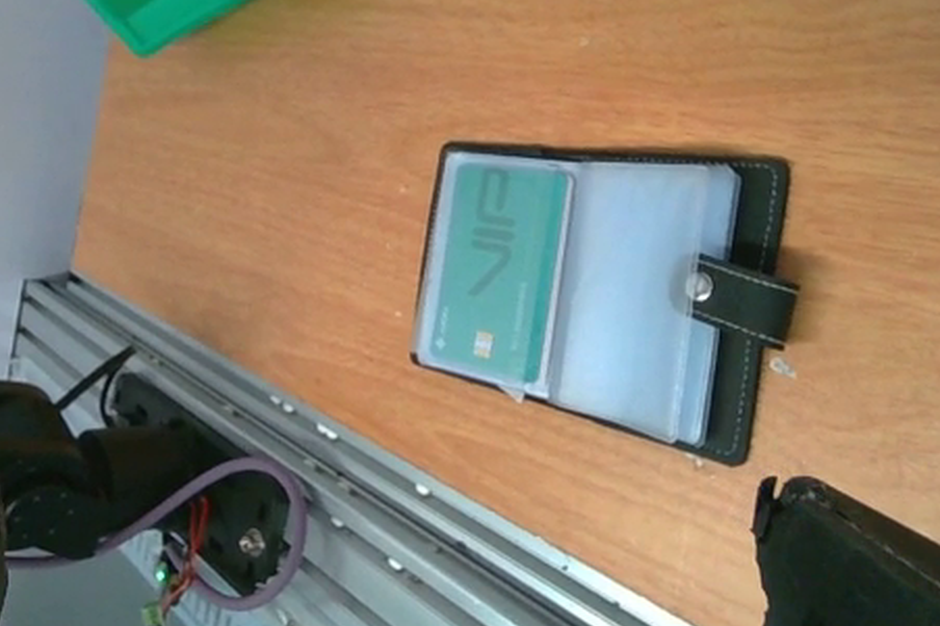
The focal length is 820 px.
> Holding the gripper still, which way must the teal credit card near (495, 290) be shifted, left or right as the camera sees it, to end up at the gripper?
Left.
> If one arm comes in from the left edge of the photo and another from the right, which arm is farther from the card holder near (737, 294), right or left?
Left.
